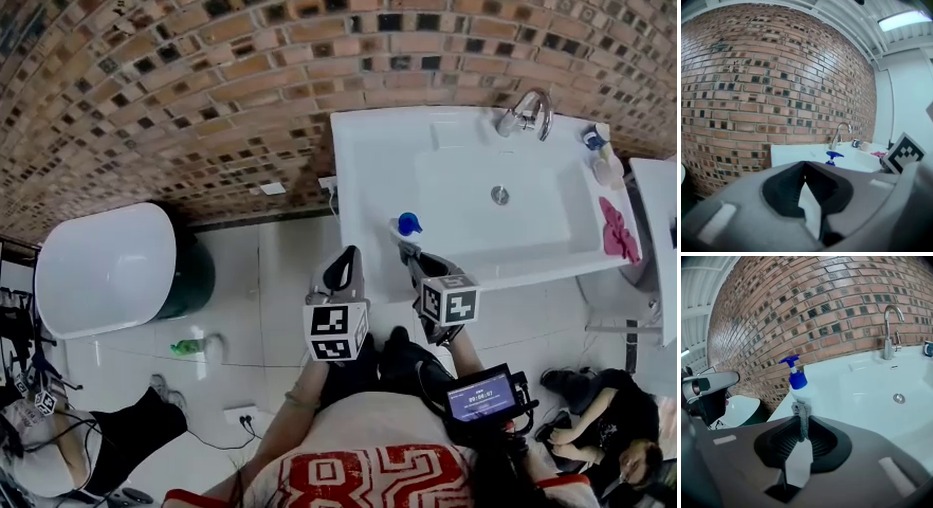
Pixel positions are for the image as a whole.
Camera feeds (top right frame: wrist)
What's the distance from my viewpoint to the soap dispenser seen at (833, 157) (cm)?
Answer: 18.5 cm
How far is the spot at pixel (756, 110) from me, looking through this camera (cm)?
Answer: 37.8 cm
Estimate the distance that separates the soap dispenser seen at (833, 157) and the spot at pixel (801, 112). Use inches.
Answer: 15.2 in
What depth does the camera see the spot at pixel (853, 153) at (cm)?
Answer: 64.9 cm
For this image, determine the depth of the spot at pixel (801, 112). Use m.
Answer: 0.511 m
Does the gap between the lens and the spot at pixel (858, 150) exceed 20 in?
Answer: Yes
